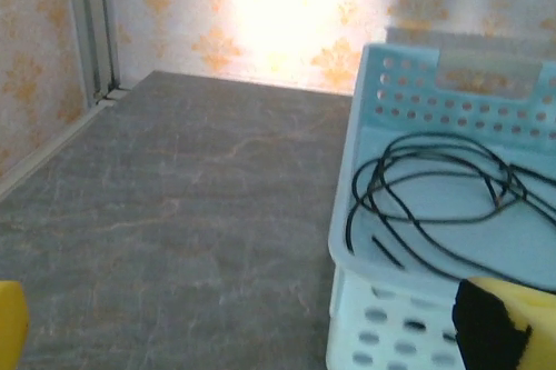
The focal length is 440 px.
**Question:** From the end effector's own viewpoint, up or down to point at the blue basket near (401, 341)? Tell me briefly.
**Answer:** Down, as the camera sees it.

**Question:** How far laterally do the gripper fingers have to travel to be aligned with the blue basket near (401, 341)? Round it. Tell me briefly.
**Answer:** Should be 7 cm to the right.

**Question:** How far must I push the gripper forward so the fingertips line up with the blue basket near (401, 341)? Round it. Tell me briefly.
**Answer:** 5 cm along the approach axis.

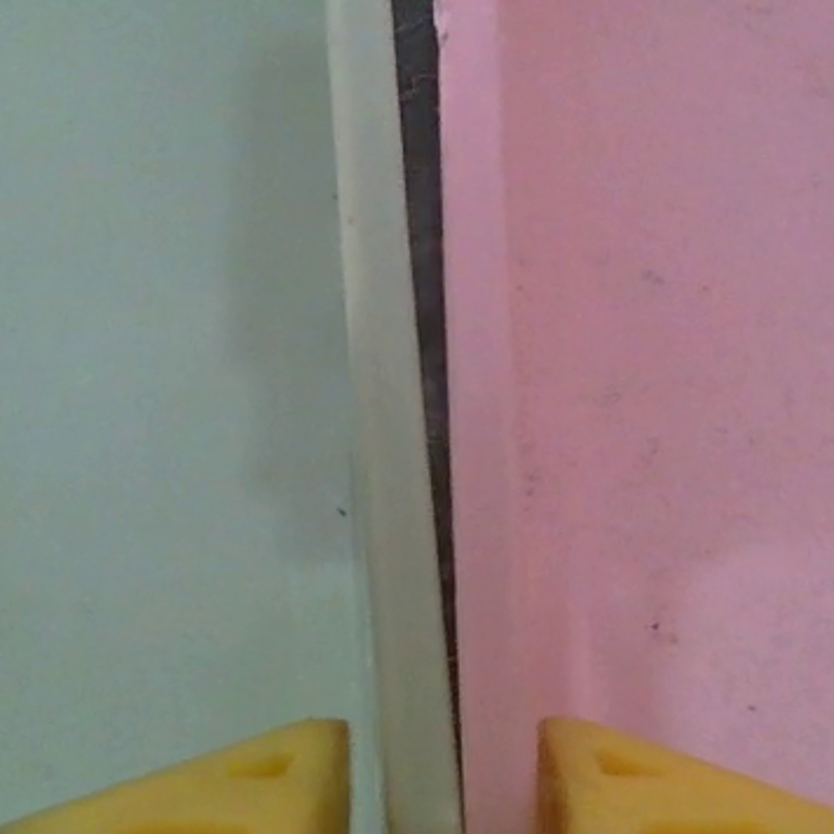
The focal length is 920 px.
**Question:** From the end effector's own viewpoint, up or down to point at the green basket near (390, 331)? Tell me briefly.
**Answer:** Up, as the camera sees it.

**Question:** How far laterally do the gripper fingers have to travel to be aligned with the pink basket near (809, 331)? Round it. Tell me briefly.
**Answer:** Should be 6 cm to the right.

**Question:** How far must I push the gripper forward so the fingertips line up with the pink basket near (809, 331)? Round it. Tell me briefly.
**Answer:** 8 cm along the approach axis.

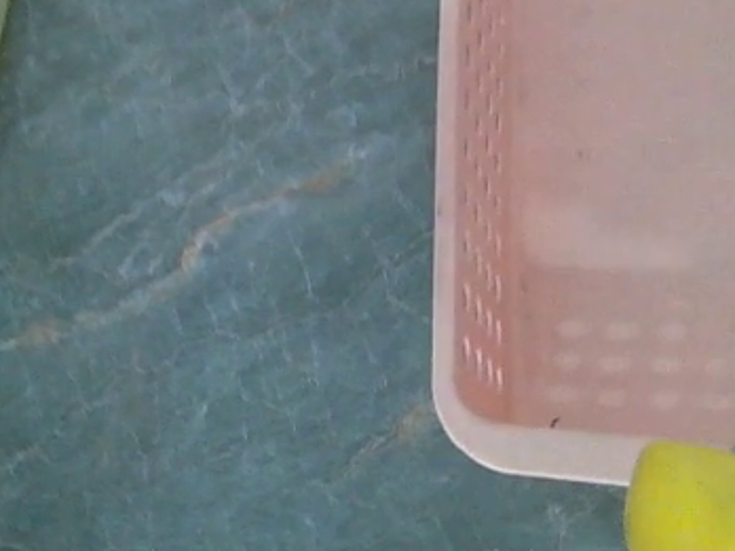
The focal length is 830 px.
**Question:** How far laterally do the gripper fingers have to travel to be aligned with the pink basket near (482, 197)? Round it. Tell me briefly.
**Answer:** Should be 7 cm to the right.

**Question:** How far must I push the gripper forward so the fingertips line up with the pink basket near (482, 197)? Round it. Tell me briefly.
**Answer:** 16 cm along the approach axis.

